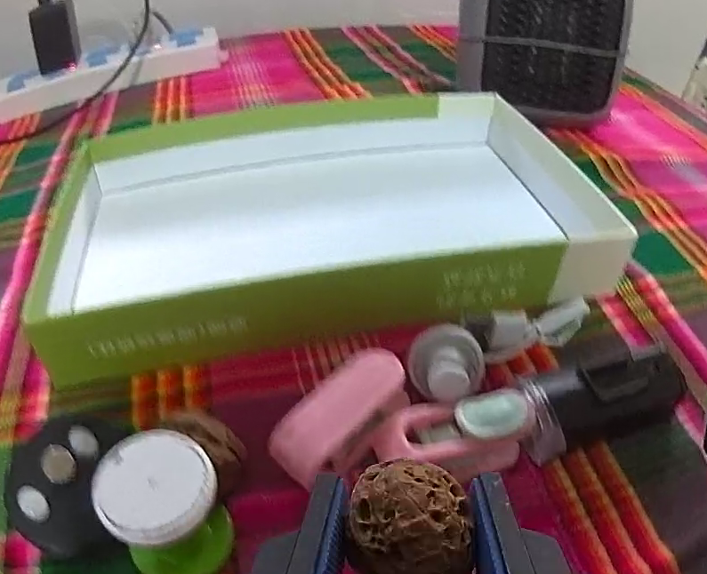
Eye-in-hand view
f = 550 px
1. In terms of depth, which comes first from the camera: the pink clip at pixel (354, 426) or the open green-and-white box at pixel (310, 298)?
pink clip
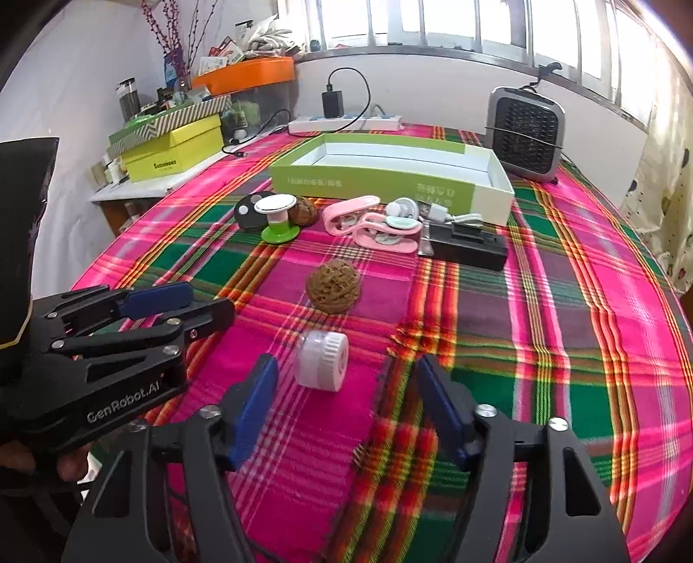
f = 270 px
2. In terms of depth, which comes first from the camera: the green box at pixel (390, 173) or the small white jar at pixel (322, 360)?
small white jar
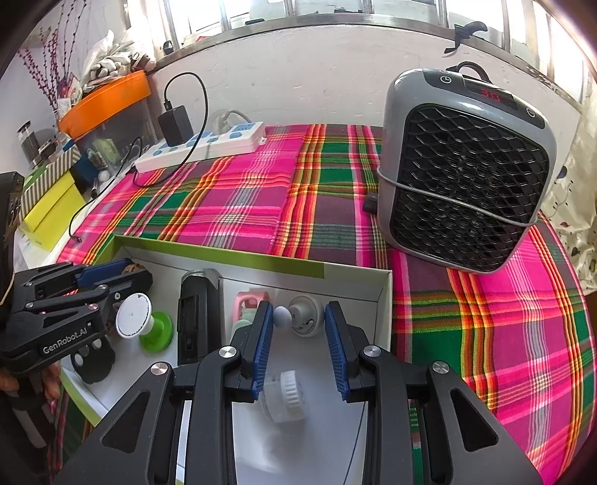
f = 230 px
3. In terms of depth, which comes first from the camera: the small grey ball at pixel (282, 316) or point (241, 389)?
point (241, 389)
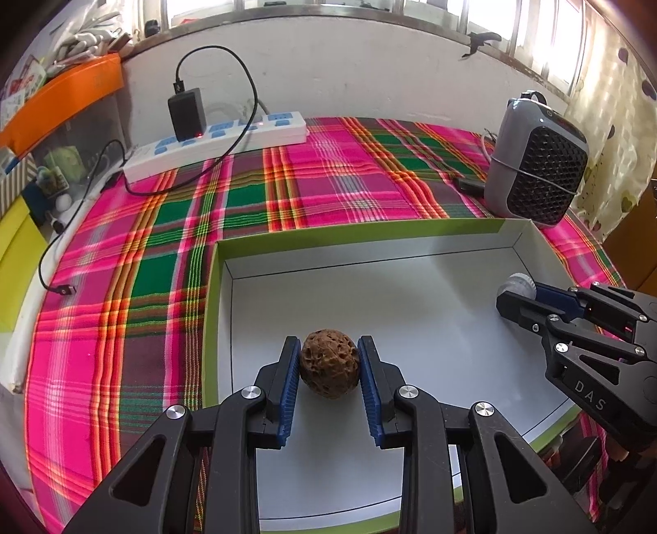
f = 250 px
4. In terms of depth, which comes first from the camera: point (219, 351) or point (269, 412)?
point (269, 412)
